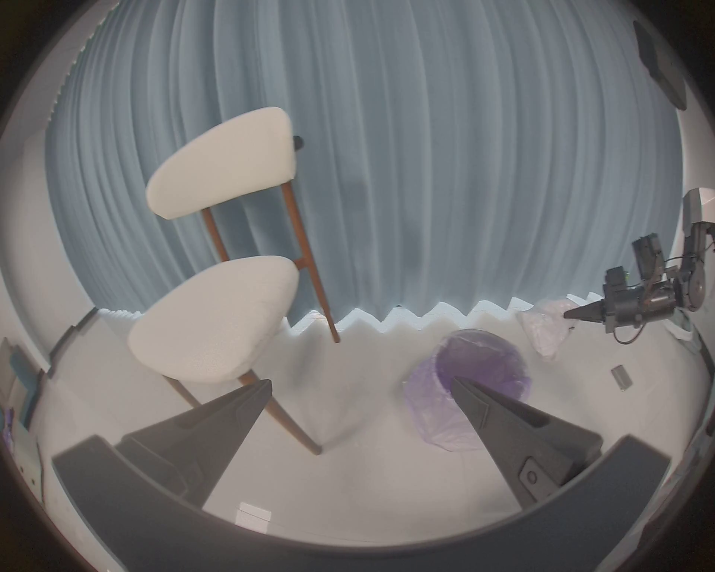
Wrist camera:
Of the surface at (273, 288) and the surface at (387, 121), which lies nearer to the camera? Tell me briefly.
Answer:
The surface at (273, 288) is closer to the camera.
Could you estimate how far the surface at (271, 375) is from the camera? (in cm) Tell me briefly.
Answer:
Roughly 67.0 cm.
what is distance of the surface at (246, 142) to the camera
(in cm) Tell me briefly.
Answer:
31.3 cm or so.
